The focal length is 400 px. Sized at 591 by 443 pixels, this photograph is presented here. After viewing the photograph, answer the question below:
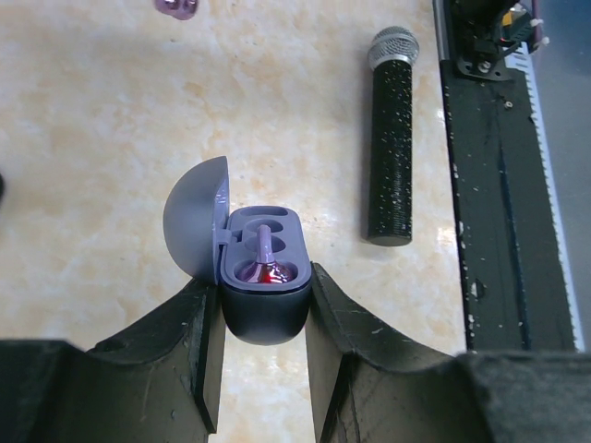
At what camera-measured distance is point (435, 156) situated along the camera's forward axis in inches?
17.36

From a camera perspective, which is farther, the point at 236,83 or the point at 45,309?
the point at 236,83

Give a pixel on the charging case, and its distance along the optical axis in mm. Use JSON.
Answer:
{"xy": [267, 318], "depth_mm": 110}

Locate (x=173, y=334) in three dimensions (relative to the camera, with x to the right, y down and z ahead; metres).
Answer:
(-0.025, 0.023, 0.079)

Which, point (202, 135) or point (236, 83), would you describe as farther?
point (236, 83)

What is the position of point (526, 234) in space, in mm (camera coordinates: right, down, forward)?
(243, 14, 439)

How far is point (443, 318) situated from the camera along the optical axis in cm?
38.6

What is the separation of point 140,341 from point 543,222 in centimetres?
48.0

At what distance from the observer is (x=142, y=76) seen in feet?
1.202

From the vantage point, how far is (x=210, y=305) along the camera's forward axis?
0.108m

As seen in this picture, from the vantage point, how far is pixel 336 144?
40.8 centimetres

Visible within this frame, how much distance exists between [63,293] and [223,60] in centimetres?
26.4

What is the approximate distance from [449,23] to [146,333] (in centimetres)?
54.3

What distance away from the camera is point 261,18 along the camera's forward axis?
42.7cm

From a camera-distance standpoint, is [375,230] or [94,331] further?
[375,230]

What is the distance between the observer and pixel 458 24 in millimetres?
498

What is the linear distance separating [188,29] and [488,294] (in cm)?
40.1

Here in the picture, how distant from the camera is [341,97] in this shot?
1.401ft
